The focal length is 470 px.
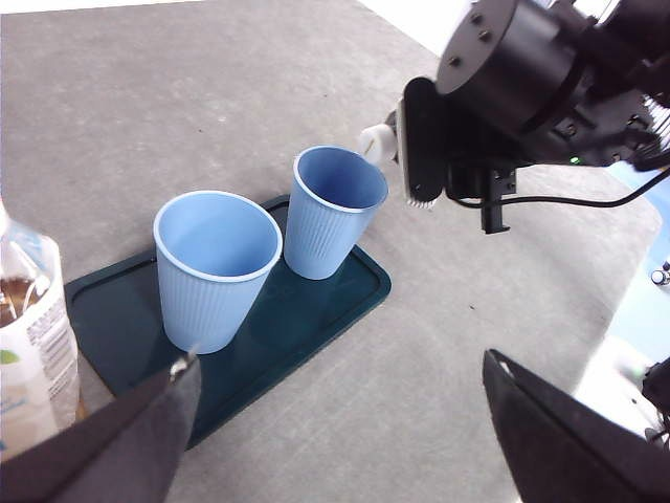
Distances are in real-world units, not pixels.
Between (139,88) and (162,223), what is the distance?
35.5cm

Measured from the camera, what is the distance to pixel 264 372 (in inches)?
15.05

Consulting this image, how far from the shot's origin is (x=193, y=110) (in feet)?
1.942

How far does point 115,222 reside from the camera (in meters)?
0.440

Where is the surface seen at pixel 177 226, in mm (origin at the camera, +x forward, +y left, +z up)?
(334, 116, 18)

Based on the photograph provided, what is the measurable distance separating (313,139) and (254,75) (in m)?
0.153

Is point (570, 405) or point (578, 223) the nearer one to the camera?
point (570, 405)

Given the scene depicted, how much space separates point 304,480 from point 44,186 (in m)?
0.350

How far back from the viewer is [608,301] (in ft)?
1.959

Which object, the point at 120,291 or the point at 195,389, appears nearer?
the point at 195,389

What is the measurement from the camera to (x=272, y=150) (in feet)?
1.939

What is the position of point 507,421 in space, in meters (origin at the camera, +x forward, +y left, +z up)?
(0.105, -0.036, -0.037)

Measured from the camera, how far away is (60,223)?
1.377ft

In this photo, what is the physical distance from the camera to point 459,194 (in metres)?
0.313

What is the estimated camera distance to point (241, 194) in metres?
0.519

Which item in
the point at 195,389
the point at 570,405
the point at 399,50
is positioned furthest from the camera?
the point at 399,50

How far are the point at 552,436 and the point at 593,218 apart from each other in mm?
732
